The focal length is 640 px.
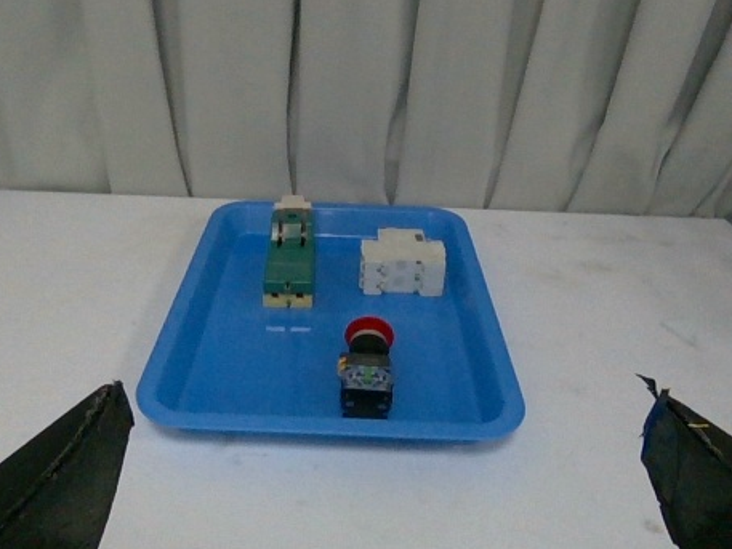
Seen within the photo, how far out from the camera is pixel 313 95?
660 mm

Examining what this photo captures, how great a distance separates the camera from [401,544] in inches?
14.82

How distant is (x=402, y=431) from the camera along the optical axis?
0.410 meters

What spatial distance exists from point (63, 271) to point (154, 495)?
0.297 metres

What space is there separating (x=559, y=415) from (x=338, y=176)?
1.214 feet

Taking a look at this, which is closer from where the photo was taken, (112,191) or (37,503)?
(37,503)

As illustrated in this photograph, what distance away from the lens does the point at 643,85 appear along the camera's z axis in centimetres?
65.1

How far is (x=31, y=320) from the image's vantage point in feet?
1.745

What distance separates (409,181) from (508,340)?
0.247 meters

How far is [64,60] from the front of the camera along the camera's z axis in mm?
643

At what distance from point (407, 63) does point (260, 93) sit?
0.513 ft

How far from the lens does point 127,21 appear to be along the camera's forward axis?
615 mm

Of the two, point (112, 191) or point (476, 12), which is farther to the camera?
point (112, 191)

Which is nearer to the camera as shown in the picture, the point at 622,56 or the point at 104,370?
the point at 104,370

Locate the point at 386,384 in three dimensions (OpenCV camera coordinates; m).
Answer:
(0.014, 0.075, 0.442)

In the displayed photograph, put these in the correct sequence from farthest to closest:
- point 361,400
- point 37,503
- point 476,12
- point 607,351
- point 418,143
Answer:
point 418,143, point 476,12, point 607,351, point 361,400, point 37,503

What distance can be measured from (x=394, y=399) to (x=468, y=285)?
0.447 ft

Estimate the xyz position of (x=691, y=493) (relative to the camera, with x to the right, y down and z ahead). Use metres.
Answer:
(0.045, 0.031, 0.093)

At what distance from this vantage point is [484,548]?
0.379m

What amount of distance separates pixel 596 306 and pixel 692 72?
10.79 inches

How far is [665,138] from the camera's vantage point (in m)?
0.696

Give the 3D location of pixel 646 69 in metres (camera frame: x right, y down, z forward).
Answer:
(0.275, -0.202, 0.640)

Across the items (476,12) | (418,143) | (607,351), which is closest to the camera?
(607,351)
